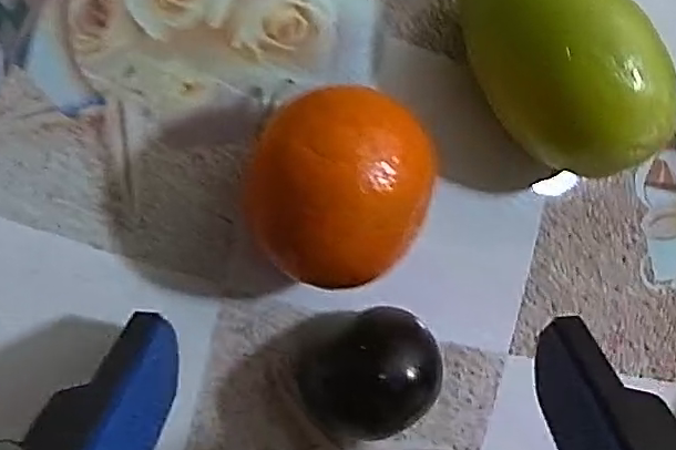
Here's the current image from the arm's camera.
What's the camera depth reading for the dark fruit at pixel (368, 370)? The depth of the dark fruit at pixel (368, 370) is 11.6 cm.
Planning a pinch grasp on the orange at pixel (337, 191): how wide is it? Side to side, the width of the orange at pixel (337, 191) is about 3.2 cm.
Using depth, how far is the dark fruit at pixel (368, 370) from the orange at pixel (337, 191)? The actual distance between the dark fruit at pixel (368, 370) and the orange at pixel (337, 191) is close to 3.4 cm.
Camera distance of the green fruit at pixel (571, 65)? The distance between the camera and the green fruit at pixel (571, 65) comes out to 12.5 cm.
